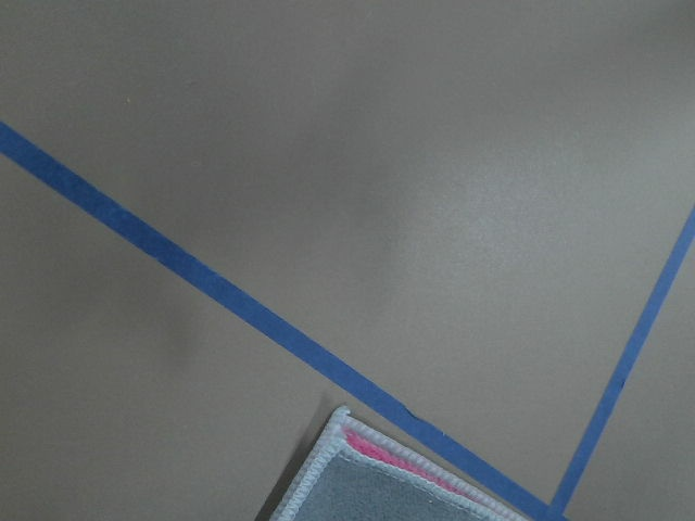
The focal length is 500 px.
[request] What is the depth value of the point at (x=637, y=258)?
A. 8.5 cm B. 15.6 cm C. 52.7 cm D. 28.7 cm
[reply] D
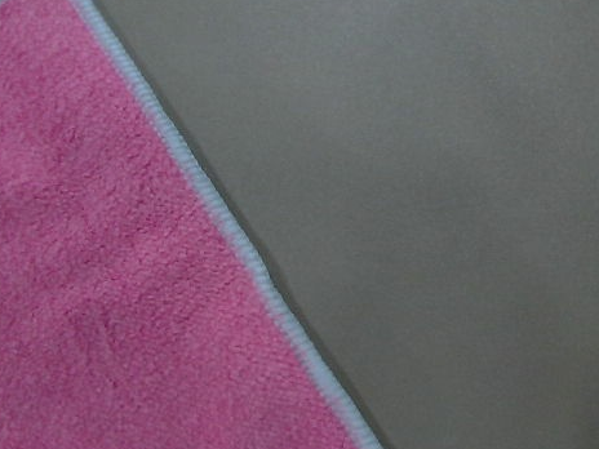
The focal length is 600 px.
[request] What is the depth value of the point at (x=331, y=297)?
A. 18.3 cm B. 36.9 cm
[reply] A
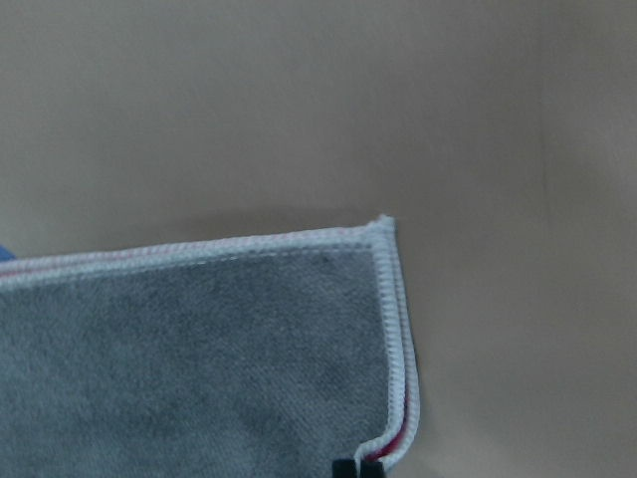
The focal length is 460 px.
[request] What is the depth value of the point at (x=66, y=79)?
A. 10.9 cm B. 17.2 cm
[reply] B
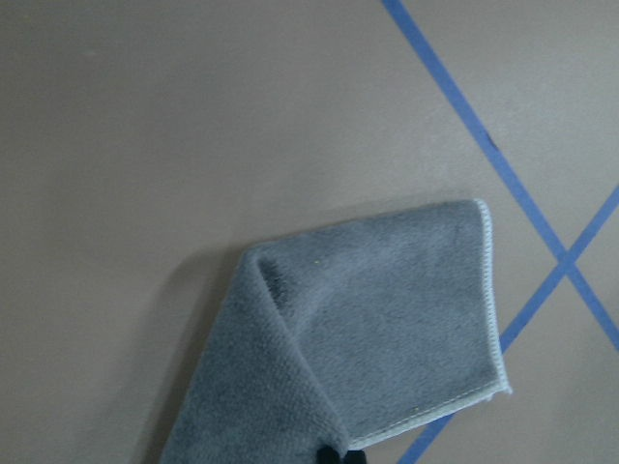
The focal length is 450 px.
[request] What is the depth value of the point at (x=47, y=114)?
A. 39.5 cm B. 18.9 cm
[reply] B
